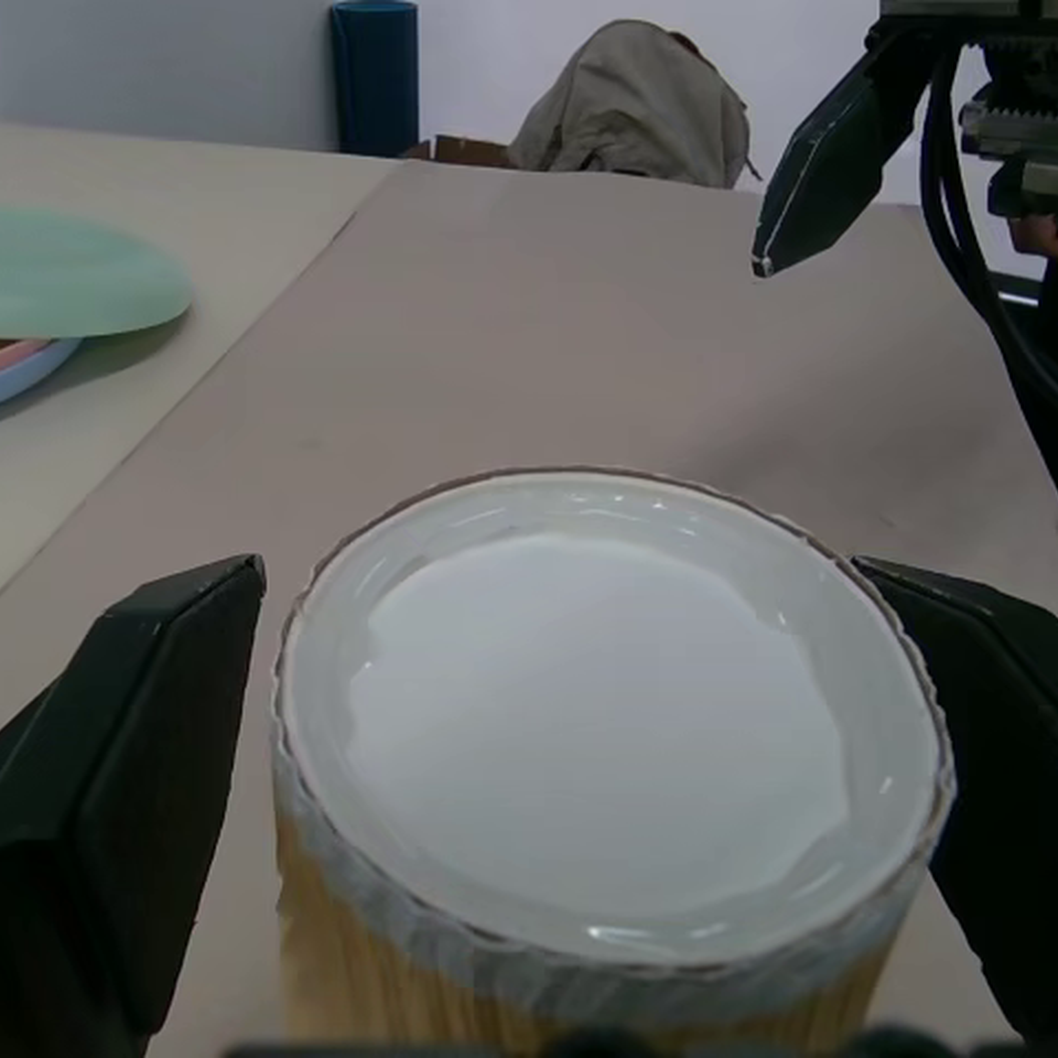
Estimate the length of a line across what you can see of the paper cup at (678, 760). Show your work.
Actual size ≈ 5.2 cm
Endpoints: (274, 763), (951, 758)
Size in the image = √((951 − 274)² + (763 − 758)²) = 677 px
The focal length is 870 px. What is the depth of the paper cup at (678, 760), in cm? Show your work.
Distance = focal length × actual size / size in the image = 870 × 5.2 / 677 = 6.7 cm
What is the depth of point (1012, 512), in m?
0.354
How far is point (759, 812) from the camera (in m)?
0.066
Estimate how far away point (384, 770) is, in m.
0.067
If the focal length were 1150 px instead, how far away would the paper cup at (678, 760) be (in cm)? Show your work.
Distance = focal length × actual size / size in the image = 1150 × 5.2 / 677 = 8.8 cm
